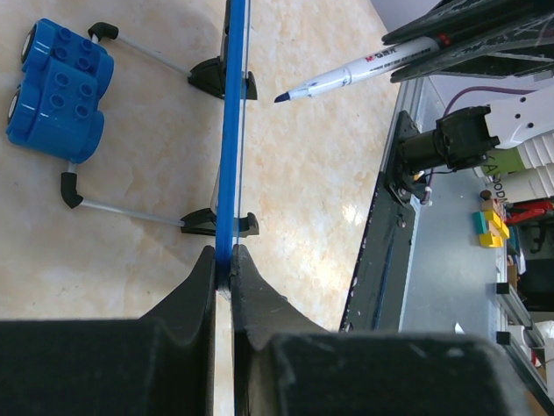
**How far away does the studded blue plastic block at <55, 118> sit from the point where this was shot? In metres, please. Number only.**
0.234

**Distance of the marker from the lens? In metres, please. Number only.**
0.169

**What's the biggest dimension of the studded blue plastic block at <55, 118>? In metres, please. Number only.**
0.084

